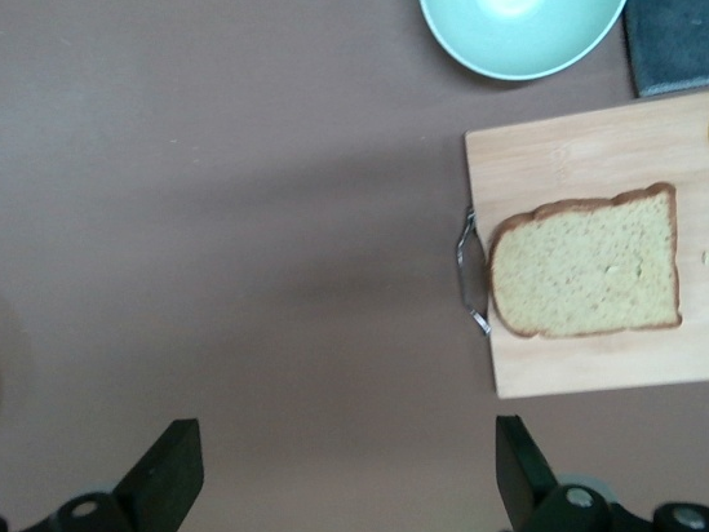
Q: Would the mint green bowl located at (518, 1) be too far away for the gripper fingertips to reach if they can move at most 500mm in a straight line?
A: No
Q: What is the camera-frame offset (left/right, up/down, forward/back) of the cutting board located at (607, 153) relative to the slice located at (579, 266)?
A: Right: 16mm, up: 87mm and back: 16mm
